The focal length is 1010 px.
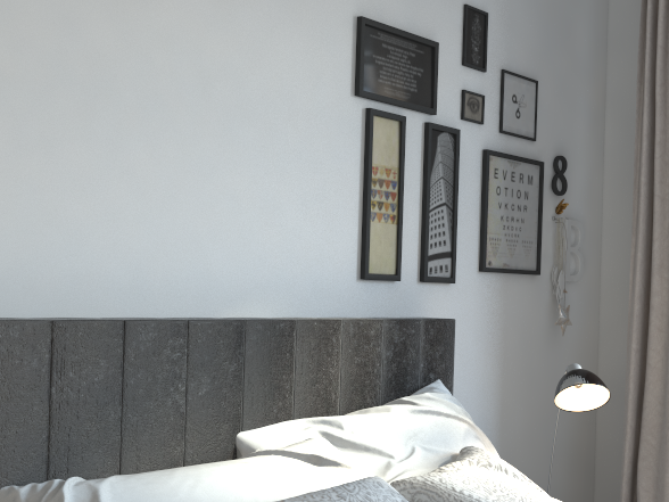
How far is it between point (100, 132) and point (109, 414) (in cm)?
64

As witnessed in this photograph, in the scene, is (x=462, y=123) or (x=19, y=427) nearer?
(x=19, y=427)

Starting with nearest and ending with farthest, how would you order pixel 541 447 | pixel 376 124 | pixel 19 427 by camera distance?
pixel 19 427
pixel 376 124
pixel 541 447

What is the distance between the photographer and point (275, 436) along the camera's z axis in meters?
2.44

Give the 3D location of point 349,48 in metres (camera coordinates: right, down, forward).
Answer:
(0.05, -0.58, 2.93)

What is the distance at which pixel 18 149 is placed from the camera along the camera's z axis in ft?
7.19

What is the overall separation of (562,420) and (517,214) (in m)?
0.85

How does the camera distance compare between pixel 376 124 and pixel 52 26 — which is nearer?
pixel 52 26

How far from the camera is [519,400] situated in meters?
3.57

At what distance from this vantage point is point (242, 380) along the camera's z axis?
2424mm

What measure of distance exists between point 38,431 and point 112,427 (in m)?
0.17

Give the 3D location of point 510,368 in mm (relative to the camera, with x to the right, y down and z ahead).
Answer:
(622, 415, 3529)

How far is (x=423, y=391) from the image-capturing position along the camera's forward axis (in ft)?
9.37

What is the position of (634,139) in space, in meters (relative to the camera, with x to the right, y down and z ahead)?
(1.19, -0.44, 3.93)

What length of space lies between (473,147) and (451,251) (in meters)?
0.38

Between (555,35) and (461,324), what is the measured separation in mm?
1206

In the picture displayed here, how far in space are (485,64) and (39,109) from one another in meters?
1.67

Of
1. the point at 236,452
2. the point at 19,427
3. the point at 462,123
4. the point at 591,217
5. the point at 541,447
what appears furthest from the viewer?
the point at 591,217

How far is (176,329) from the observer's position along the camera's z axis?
228 cm

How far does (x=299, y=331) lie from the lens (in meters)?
2.56

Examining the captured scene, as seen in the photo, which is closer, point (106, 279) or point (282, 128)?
point (106, 279)

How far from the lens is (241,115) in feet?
8.64

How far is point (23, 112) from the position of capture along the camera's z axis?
86.6 inches
